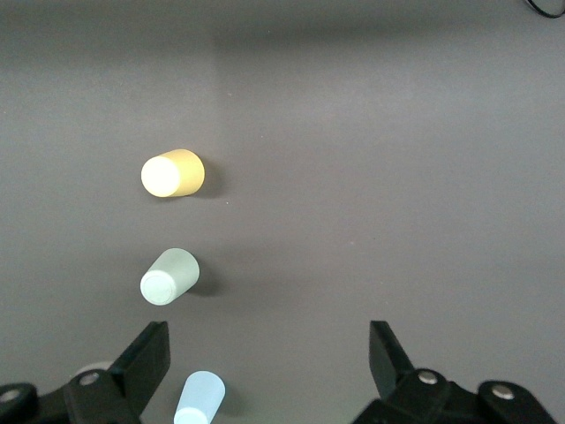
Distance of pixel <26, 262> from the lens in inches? 23.7
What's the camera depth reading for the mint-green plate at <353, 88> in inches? no mint-green plate in view
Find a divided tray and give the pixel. can't see any divided tray
